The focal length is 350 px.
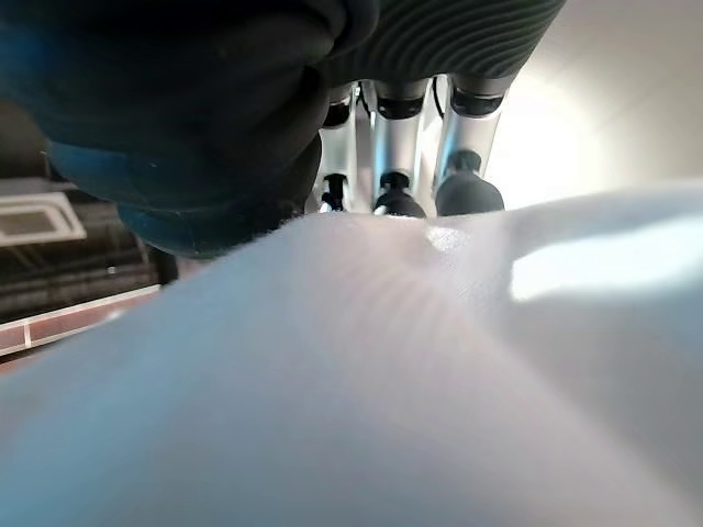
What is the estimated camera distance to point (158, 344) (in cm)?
4.6

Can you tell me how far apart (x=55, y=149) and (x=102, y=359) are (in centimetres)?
3.2

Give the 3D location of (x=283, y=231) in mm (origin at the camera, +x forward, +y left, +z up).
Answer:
(61, 9, 9)

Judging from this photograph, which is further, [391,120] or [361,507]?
[391,120]

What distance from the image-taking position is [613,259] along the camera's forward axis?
62 mm

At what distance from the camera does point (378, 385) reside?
0.044 metres

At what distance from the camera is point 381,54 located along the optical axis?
0.081m

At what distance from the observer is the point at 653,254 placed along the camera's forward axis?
0.201ft

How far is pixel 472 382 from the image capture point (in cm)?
5.1

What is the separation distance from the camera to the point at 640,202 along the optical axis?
60 mm

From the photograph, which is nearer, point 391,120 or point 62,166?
point 62,166

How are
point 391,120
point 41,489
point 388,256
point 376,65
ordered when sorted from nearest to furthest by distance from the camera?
point 41,489
point 388,256
point 376,65
point 391,120

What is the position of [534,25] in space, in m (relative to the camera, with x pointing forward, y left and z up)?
(0.078, -0.045, 0.058)

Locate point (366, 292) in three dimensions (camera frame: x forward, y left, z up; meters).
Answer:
(0.051, -0.005, -0.002)

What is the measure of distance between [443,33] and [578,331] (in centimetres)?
6.8

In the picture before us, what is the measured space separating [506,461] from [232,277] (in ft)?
0.154

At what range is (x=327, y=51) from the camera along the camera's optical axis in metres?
0.061

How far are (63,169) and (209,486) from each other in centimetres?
6.2

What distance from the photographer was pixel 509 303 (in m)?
0.058

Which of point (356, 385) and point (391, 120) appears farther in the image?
point (391, 120)

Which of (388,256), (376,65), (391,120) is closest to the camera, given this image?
(388,256)

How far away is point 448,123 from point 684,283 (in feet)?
0.330
